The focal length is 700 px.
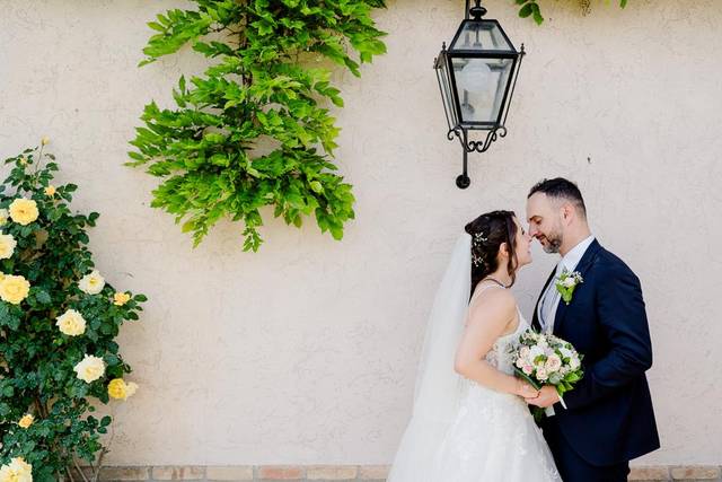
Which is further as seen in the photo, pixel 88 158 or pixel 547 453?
pixel 88 158

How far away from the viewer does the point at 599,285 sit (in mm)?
2992

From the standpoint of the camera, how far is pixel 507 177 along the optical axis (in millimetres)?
3713

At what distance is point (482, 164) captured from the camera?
12.2 ft

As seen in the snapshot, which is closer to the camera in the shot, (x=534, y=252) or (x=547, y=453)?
(x=547, y=453)

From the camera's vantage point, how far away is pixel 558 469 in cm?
318

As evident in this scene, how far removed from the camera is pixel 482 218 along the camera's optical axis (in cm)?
320

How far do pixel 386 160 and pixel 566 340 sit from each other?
4.26 feet

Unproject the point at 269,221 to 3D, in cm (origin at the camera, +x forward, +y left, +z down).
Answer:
(368, 48, -10)

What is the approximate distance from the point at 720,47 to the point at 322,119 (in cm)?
217

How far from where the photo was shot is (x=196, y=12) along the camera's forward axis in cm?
339

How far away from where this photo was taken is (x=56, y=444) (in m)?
3.41

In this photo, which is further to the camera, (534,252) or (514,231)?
(534,252)

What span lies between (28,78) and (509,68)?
2.42m

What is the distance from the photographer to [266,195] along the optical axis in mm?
3293

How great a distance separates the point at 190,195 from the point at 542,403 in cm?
185

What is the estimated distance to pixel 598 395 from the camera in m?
2.96

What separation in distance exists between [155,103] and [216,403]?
1577 millimetres

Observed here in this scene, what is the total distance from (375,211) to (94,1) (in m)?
1.81

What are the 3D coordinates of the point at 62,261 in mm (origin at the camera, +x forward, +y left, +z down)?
(3479, 1473, 100)

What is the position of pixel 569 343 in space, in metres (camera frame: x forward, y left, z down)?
(2.92, -0.86, 0.43)
